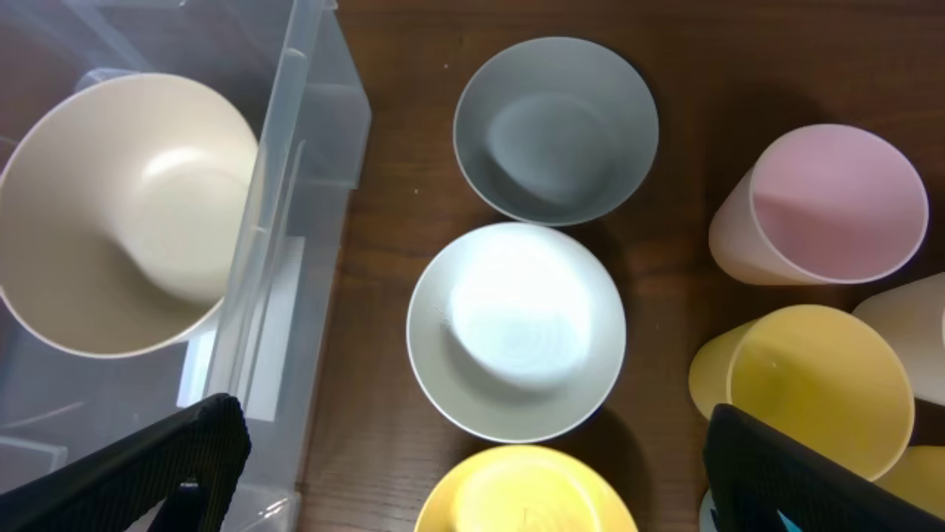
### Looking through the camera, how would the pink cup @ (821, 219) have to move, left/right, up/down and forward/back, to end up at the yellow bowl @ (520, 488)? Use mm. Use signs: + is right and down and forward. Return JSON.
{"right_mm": -172, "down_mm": 160, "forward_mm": 14}

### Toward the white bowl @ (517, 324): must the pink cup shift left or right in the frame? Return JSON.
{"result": "left"}

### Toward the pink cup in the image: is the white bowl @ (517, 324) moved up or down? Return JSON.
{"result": "up"}

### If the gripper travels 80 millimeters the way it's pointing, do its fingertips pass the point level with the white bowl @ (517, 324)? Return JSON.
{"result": false}

